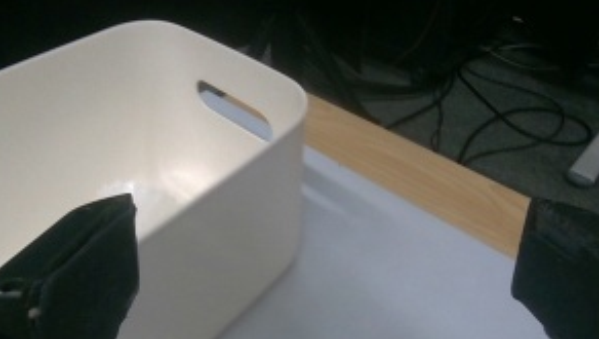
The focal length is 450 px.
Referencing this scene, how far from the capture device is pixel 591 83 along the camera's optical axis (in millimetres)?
1671

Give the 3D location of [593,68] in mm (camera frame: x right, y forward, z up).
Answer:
(1106, 1743, 376)

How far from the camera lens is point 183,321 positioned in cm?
24.9

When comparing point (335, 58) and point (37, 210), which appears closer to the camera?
point (37, 210)

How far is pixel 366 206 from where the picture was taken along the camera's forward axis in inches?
15.63

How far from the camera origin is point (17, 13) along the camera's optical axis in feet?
3.587

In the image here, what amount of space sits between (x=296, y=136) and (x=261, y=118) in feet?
0.782

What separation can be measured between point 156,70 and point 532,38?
190.8cm

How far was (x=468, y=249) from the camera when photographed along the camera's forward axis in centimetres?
36.1

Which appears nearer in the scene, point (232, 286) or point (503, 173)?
point (232, 286)

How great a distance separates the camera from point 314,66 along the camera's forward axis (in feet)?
5.176

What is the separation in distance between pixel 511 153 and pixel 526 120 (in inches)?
7.50

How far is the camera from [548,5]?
1.610 meters

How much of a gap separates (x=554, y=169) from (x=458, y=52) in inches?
22.46

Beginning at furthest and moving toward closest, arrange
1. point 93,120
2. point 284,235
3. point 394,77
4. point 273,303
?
point 394,77, point 93,120, point 273,303, point 284,235

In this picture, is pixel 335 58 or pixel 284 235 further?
pixel 335 58

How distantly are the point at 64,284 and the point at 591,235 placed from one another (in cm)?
8.3

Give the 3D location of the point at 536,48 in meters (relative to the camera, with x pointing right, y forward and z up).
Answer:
(0.941, 1.840, 0.480)

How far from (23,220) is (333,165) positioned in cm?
27.1

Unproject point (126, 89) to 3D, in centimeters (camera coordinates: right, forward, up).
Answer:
(-14.0, 35.7, 6.4)

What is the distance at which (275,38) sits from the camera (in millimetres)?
1517

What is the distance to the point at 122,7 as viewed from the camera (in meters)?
1.289

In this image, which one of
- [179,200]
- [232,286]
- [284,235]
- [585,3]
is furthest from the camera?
[585,3]
